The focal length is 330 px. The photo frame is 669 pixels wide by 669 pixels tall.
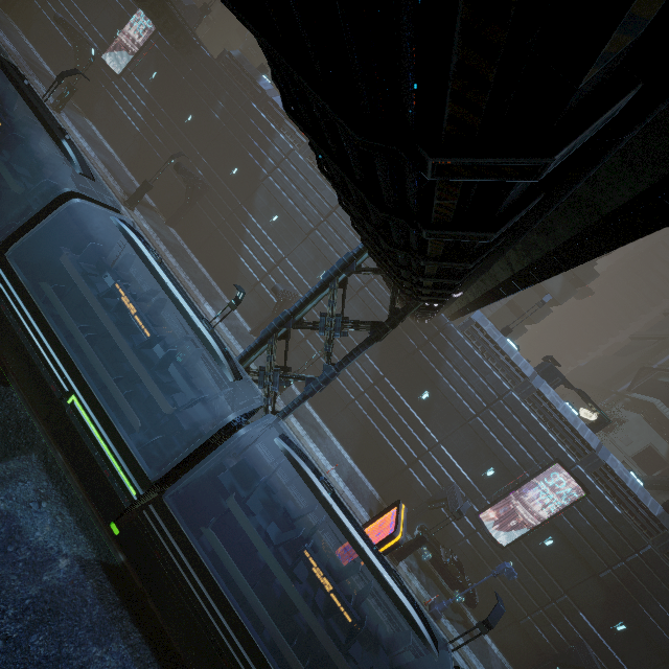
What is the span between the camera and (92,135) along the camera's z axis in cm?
2892

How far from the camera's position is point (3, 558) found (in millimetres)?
7898

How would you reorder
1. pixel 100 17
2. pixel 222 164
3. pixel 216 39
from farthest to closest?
pixel 216 39 → pixel 100 17 → pixel 222 164

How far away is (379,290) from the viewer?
24.5 metres

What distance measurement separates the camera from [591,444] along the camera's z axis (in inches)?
858

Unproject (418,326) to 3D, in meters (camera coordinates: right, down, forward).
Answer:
(6.06, -0.56, 24.08)

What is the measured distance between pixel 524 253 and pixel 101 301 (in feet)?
36.3

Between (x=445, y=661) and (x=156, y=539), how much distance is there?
805 cm

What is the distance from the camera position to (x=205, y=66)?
2839 centimetres

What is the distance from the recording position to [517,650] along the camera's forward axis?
882 inches

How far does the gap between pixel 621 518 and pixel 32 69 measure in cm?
5587

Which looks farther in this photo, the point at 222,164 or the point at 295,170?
the point at 222,164

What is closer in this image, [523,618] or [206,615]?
[206,615]

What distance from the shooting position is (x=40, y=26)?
108 feet

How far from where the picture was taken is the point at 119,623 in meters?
8.76

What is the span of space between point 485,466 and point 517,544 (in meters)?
5.25

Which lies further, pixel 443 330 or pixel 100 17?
pixel 100 17

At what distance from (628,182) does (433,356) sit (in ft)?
68.6

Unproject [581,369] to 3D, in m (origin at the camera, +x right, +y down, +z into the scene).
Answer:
(42.24, 5.98, 57.16)

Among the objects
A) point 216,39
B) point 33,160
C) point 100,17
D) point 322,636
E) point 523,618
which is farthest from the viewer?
point 216,39

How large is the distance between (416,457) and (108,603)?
19.2 metres

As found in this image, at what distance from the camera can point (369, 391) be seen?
24.7 m

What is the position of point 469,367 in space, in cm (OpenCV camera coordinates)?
(932, 227, 2303)
